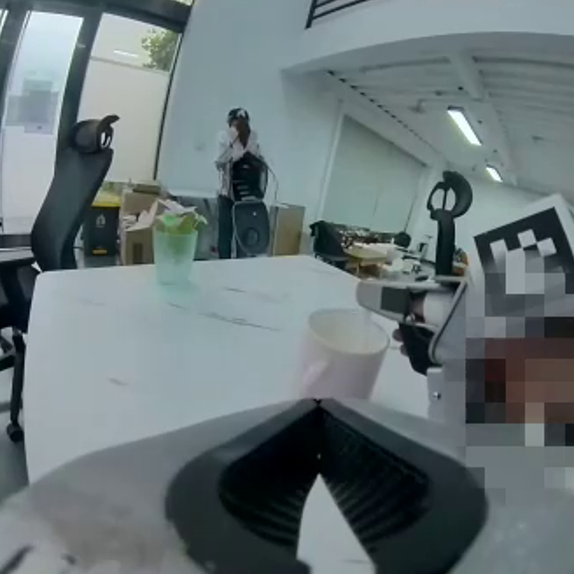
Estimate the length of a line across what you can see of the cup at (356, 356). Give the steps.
Physical size ~ 6.7 cm
Edges: (307, 349), (384, 360)
Apparent size = sqrt((384 - 307)**2 + (360 - 349)**2) = 78 px
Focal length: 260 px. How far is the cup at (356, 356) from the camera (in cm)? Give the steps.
Depth = focal length * physical size / apparent size = 260 * 6.7 / 78 = 22.3 cm
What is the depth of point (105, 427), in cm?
16.1
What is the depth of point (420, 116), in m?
3.635
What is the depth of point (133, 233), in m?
1.823
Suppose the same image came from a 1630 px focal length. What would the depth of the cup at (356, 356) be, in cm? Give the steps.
Depth = focal length * physical size / apparent size = 1630 * 6.7 / 78 = 140.0 cm
